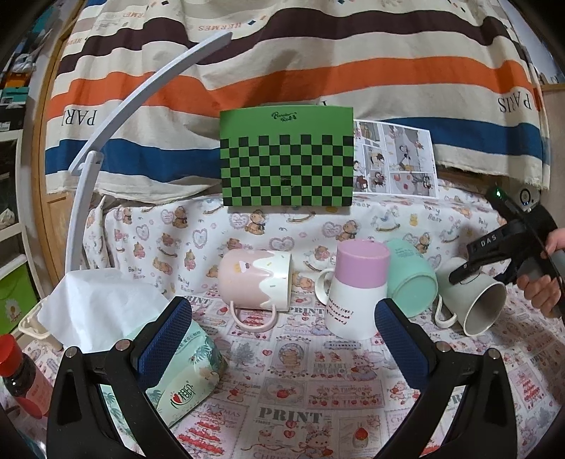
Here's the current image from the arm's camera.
### How far apart, point to point, are the pink-topped white mug seen at 355,286 and the tissue pack seen at 177,374?
194mm

### Estimate how far the surface at 238,163 lies from the green checkered board seen at 286,159 in the physical scene.
62mm

### Find the distance between the surface at 410,401 and the surface at 428,298.
148mm

### does the camera sit more than 200mm from the surface at 238,163
(Y/N)
Y

### the depth at the pink-topped white mug seen at 355,286?
220mm

